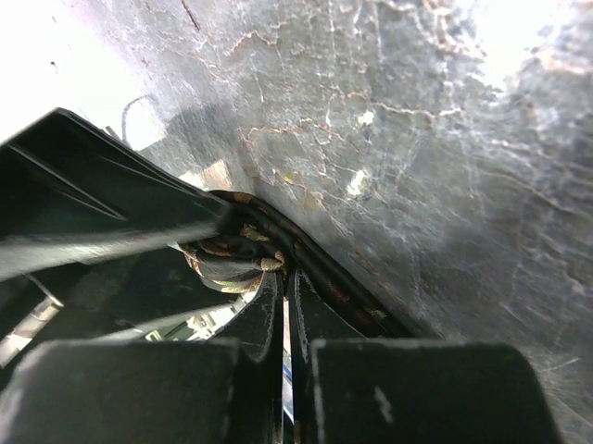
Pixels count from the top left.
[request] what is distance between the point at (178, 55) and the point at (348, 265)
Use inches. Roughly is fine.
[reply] 4 in.
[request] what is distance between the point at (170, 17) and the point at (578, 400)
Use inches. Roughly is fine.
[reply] 6 in.
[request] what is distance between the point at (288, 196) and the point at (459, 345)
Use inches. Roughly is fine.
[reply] 4 in.
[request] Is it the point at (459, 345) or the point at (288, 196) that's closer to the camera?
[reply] The point at (459, 345).
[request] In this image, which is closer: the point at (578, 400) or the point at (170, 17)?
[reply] The point at (578, 400).
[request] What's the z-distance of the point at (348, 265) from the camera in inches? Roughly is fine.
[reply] 5 in.
